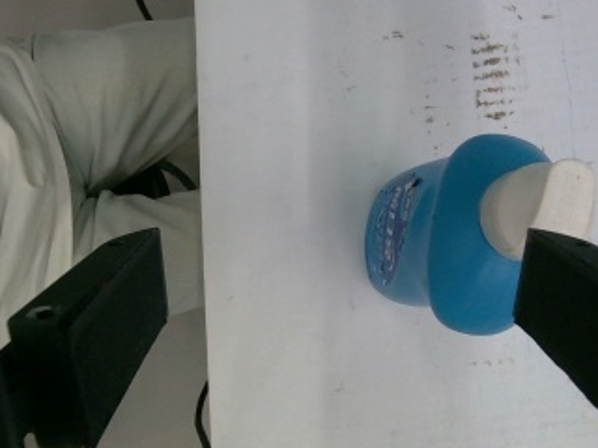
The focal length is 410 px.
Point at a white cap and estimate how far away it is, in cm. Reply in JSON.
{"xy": [541, 198], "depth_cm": 12.4}
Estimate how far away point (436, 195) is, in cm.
16.8
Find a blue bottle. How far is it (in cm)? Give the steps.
Position in the image: (436, 266)
Edge pixels: (432, 308), (467, 140)
Size in pixels = sqrt((467 - 432)^2 + (308 - 140)^2) = 172 px
True size: about 7.0 cm
Distance from the camera = focal length * true size / size in pixels = 410 * 7.0 / 172 = 16.7 cm
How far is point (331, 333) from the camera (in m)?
0.31
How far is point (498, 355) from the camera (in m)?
0.31
